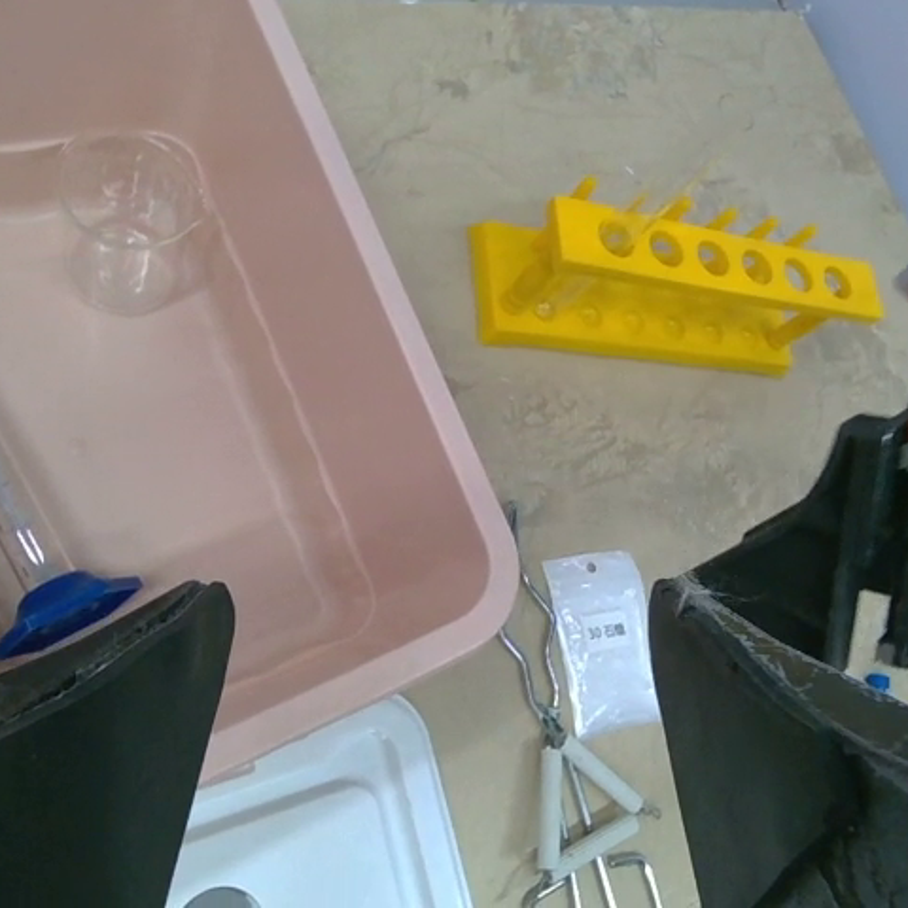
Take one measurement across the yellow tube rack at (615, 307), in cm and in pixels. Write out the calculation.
Physical span ≈ 24.9 cm
Edge pixels: (473, 253), (879, 298)
Span in pixels = √((879 − 473)² + (298 − 253)²) = 408 px
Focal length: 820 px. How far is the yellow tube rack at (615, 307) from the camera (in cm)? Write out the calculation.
Depth = focal length × physical span ÷ span in pixels = 820 × 24.9 ÷ 408 = 50.0 cm
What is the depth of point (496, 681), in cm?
41.5
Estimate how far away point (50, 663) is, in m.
0.10
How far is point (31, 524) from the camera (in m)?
0.34
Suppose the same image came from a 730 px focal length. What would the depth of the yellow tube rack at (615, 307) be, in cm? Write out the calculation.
Depth = focal length × physical span ÷ span in pixels = 730 × 24.9 ÷ 408 = 44.6 cm
